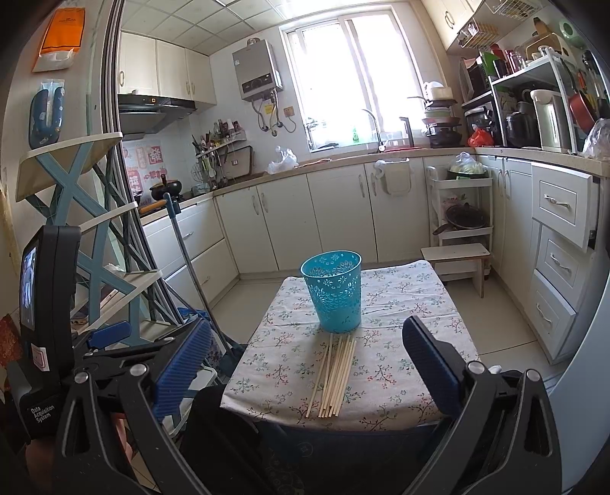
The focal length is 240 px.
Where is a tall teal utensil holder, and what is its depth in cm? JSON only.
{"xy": [327, 294], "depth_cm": 47.2}
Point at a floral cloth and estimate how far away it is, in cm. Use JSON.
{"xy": [272, 384], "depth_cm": 40.6}
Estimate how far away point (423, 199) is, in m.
1.289
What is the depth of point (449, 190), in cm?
116.7
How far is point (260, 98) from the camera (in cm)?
172.6
